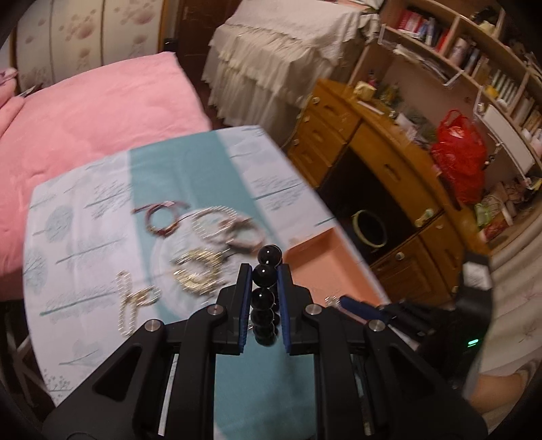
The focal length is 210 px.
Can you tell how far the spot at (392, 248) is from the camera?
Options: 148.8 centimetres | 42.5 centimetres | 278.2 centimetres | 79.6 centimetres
79.6 centimetres
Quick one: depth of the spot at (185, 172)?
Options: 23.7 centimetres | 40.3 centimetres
40.3 centimetres
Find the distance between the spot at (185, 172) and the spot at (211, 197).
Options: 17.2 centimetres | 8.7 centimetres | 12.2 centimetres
8.7 centimetres
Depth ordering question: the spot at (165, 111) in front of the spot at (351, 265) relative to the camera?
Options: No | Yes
No
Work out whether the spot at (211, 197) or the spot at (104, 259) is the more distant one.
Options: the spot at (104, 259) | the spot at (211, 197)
the spot at (211, 197)
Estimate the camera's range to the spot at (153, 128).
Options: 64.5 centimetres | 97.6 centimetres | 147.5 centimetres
64.5 centimetres
